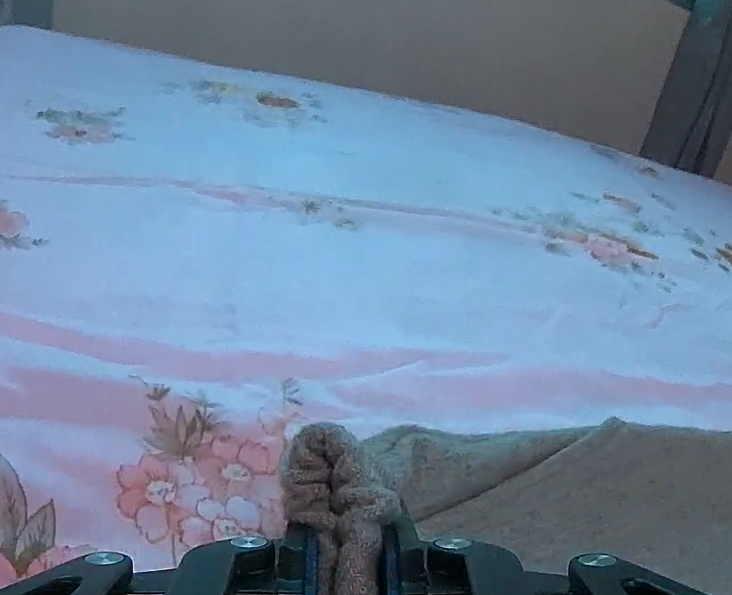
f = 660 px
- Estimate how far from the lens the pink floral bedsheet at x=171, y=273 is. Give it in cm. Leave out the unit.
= 33.8
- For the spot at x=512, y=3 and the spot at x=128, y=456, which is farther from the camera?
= spot at x=512, y=3
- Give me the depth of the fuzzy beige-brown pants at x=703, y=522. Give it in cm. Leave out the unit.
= 22.1
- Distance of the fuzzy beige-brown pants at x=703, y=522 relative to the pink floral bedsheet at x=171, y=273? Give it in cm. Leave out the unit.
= 27.7
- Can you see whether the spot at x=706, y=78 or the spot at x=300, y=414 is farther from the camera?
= spot at x=706, y=78
